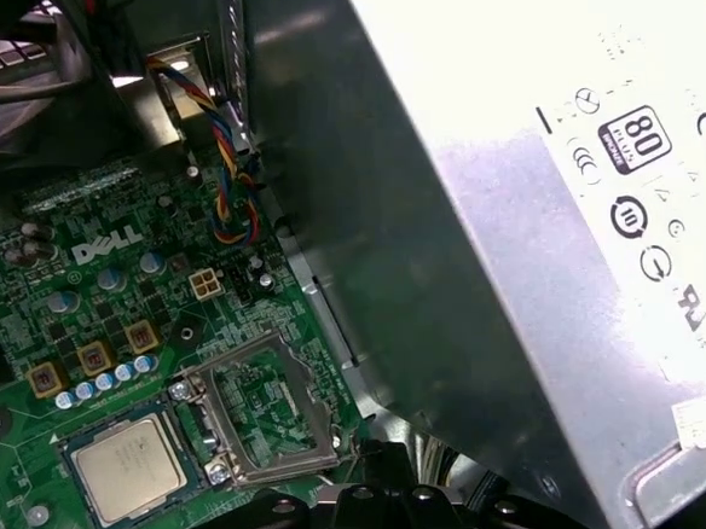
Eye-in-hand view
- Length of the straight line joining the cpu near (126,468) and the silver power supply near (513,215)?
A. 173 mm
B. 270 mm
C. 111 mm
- A
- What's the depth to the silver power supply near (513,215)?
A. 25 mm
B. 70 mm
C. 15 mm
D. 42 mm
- B
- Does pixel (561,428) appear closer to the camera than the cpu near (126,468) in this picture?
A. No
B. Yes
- B
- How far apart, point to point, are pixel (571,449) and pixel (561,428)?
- 3 mm
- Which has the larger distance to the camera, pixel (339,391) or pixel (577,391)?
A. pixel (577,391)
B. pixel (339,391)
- B
